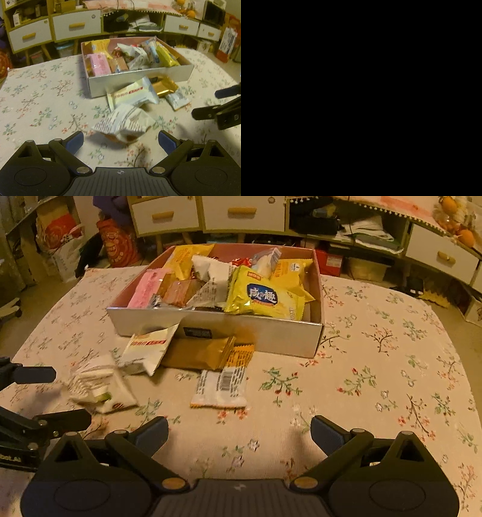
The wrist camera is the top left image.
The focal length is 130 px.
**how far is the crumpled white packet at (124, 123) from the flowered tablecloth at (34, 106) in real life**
0.200 m

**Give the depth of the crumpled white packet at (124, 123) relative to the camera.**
0.155 m

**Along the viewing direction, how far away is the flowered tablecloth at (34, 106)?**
0.229 m

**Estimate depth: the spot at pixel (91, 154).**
0.171 m

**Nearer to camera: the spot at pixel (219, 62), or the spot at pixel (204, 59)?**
the spot at pixel (204, 59)

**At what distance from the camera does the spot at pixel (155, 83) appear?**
0.255 m

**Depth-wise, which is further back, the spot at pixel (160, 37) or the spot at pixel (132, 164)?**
the spot at pixel (160, 37)

